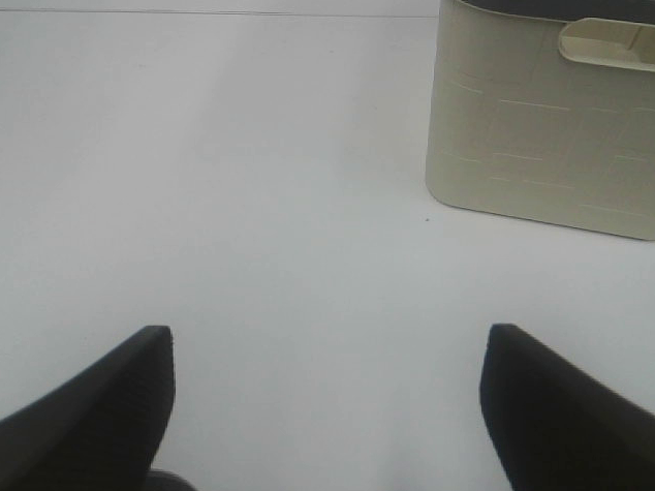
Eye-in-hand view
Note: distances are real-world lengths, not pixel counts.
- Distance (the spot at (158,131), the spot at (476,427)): 40.4 cm.
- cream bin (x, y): (544,133)
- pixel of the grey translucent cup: Not in this picture.
